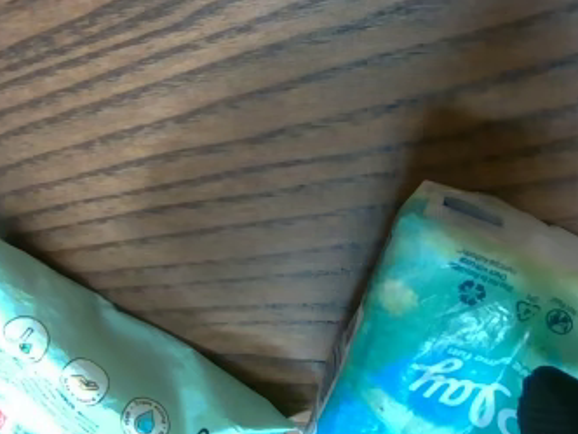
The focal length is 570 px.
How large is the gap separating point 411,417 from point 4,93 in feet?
0.440

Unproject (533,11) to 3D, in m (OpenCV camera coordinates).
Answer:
(0.048, -0.040, 0.112)

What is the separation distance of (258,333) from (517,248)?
76 mm

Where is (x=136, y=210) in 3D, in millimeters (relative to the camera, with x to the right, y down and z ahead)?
(-42, -2, 154)

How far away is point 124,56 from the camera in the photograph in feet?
0.454

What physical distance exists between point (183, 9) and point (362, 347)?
0.087 meters

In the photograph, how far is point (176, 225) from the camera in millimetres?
152

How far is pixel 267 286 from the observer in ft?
0.498

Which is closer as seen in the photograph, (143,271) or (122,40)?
(122,40)

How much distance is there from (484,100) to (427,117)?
1.2cm

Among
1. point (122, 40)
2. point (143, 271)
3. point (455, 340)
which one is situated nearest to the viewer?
point (455, 340)

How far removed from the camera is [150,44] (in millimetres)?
135

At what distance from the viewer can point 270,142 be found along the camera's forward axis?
0.447 feet

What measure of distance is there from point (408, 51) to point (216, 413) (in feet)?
0.334

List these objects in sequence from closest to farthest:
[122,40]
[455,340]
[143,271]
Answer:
[455,340], [122,40], [143,271]

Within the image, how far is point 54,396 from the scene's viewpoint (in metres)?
0.152

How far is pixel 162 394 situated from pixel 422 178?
0.087 m

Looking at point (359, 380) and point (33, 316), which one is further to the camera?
point (33, 316)

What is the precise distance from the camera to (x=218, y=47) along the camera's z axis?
0.131 metres

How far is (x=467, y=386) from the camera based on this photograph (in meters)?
0.118

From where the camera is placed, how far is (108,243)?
0.161 m

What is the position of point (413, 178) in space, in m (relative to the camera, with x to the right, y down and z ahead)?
(0.028, -0.009, 0.130)
